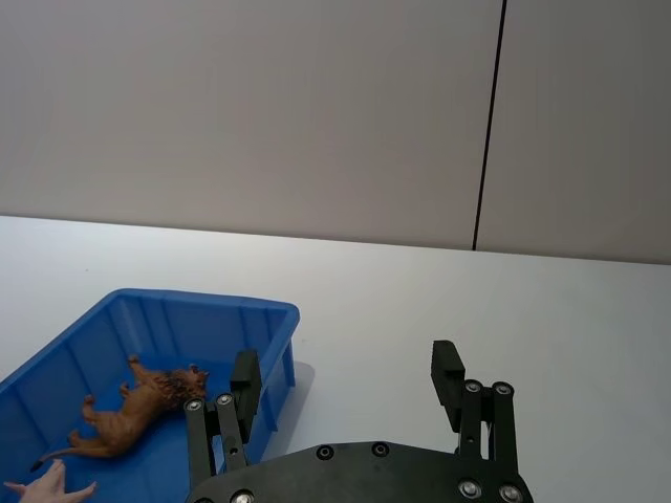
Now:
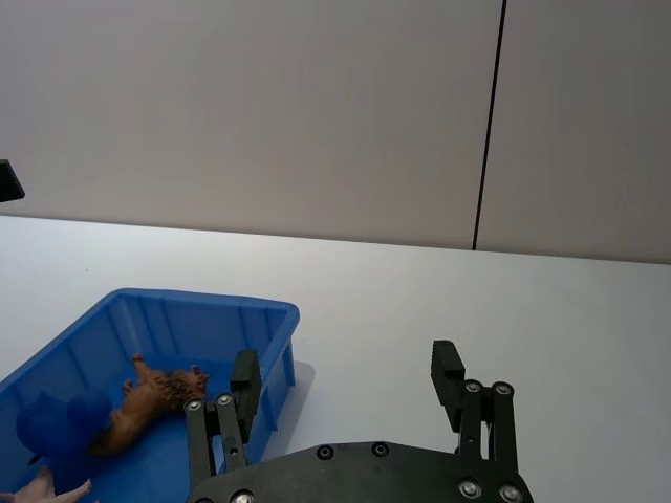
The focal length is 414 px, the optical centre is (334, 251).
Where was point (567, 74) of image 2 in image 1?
[567, 75]
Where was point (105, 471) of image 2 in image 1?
[106, 471]
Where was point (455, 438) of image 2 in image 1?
[455, 438]
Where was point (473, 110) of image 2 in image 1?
[473, 110]
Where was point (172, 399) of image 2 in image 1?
[173, 398]
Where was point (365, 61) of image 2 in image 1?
[365, 61]
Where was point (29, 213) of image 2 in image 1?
[28, 213]
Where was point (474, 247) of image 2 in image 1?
[474, 248]
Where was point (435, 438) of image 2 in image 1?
[435, 438]
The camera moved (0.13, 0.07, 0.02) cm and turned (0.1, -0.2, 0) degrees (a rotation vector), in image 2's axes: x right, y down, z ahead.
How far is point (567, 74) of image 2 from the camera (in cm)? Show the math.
Match in image 1: (567, 75)
Lens distortion: small
Corrected for the turn = (567, 75) rotated by (-0.1, 0.2, 0) degrees = (569, 76)
Shift in x = 569 - 567 = 2 px, too small to triangulate
Depth by eye ≈ 43.1 cm
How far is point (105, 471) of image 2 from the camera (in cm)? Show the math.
Match in image 1: (106, 471)
Lens distortion: small
Corrected for the turn = (106, 471) rotated by (-0.1, 0.2, 0) degrees = (108, 472)
Shift in x = 108 - 105 = 3 px, too small to triangulate
Depth by eye ≈ 29.6 cm
